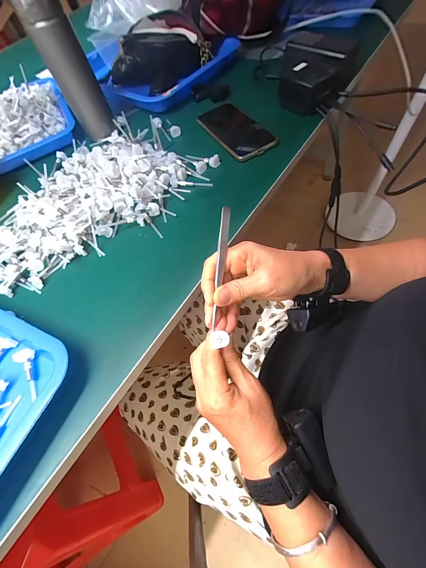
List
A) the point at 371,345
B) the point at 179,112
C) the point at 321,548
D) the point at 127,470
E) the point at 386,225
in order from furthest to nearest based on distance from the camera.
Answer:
1. the point at 386,225
2. the point at 127,470
3. the point at 179,112
4. the point at 371,345
5. the point at 321,548

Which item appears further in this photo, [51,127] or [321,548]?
[51,127]

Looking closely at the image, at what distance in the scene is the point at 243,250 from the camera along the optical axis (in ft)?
0.869

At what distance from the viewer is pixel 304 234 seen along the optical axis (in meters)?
1.182

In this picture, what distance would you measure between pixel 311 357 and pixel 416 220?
44.34 inches

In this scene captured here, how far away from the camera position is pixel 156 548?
2.597 ft

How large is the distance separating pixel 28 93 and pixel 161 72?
30.6cm

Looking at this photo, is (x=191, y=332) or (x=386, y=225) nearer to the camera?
(x=191, y=332)

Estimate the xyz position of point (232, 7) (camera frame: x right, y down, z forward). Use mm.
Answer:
(38, -533, 488)

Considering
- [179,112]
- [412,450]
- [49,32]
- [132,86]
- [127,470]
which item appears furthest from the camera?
[127,470]

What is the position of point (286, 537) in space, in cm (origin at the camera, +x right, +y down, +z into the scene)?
(6.3, 22.0, 22.0)

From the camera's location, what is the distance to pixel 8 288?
1.142ft

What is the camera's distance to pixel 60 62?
404 mm

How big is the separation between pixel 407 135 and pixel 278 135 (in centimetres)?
79.0

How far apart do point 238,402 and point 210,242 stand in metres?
0.201

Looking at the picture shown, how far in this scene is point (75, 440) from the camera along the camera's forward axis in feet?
0.810

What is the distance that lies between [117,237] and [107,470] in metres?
0.927

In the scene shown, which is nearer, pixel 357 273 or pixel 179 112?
pixel 357 273

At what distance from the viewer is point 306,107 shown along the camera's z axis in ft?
1.398

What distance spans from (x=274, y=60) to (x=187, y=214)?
1.301ft

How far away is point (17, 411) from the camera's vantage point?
0.266 metres

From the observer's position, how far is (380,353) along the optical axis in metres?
0.252

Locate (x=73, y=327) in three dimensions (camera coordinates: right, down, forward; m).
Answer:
(-0.173, 0.054, 0.315)
